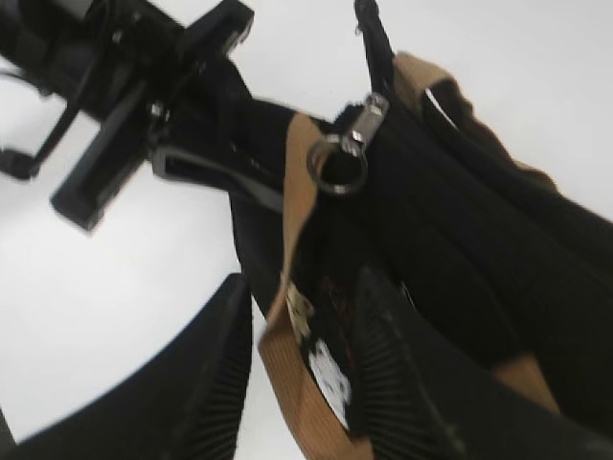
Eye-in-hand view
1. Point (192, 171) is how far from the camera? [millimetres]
231 millimetres
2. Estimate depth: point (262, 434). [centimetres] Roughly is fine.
30 centimetres
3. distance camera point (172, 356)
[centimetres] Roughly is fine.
8 centimetres
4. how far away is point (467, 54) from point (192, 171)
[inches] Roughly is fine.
13 inches
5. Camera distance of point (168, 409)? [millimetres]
64 millimetres
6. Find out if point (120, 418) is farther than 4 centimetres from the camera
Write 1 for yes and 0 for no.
1
